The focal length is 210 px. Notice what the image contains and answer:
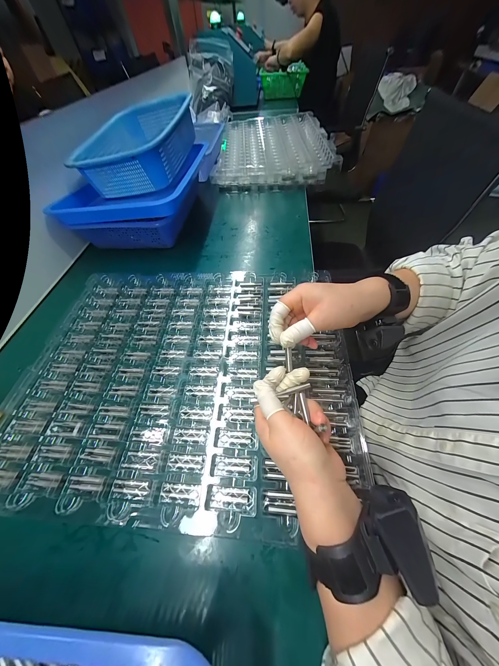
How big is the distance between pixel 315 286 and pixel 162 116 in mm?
732

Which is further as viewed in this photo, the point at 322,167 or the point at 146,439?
the point at 322,167

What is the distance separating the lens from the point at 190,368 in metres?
0.335

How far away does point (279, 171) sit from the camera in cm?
63.0

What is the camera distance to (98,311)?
41.6cm

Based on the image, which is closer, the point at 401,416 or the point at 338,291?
the point at 338,291

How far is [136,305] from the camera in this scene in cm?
41.9

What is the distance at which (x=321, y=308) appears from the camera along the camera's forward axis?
0.781 feet

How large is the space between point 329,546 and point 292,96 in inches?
83.00

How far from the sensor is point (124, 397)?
0.317 m

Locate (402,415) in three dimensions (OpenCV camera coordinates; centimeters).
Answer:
(23.3, 12.4, 32.3)

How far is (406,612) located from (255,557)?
0.426ft

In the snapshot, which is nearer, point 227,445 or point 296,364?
point 227,445

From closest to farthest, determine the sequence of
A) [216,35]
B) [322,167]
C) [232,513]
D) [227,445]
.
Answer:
[232,513] → [227,445] → [322,167] → [216,35]

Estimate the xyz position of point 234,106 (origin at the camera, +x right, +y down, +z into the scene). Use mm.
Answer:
(-89, -1346, 1271)

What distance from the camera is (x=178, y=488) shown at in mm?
250

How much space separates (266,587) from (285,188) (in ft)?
2.738

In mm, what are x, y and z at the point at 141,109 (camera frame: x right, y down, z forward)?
(-299, -617, 591)

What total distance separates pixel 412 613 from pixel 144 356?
0.388 metres

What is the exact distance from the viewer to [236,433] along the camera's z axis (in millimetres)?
278

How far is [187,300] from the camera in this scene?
0.420 metres

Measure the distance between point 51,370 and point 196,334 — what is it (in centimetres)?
23.6

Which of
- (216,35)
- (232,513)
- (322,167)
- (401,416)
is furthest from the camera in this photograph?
(216,35)
